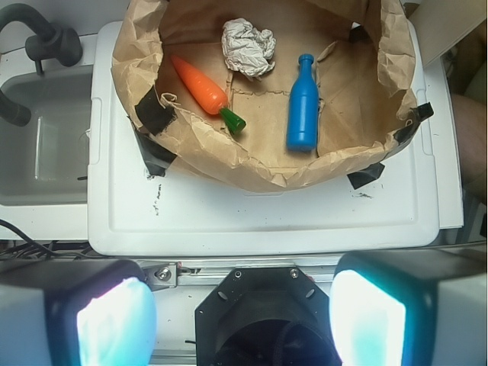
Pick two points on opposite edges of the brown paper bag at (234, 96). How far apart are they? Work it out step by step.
Real size ≈ 23.1 cm
Opposite edges: (119, 96), (413, 96)
Size in the image = 413 − 119 = 294 px
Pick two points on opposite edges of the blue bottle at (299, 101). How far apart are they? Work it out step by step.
Real size ≈ 3.0 cm
Opposite edges: (289, 101), (318, 103)
Size in the image = √((318 − 289)² + (103 − 101)²) = 29 px
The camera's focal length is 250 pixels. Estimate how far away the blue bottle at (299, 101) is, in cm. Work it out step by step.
Depth = focal length × real size ÷ size in the image = 250 × 3.0 ÷ 29 = 25.9 cm
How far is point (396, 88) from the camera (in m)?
0.20
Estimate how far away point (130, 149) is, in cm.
29.6
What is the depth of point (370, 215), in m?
0.28
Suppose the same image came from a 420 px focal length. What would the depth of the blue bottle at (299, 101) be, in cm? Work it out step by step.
Depth = focal length × real size ÷ size in the image = 420 × 3.0 ÷ 29 = 43.4 cm
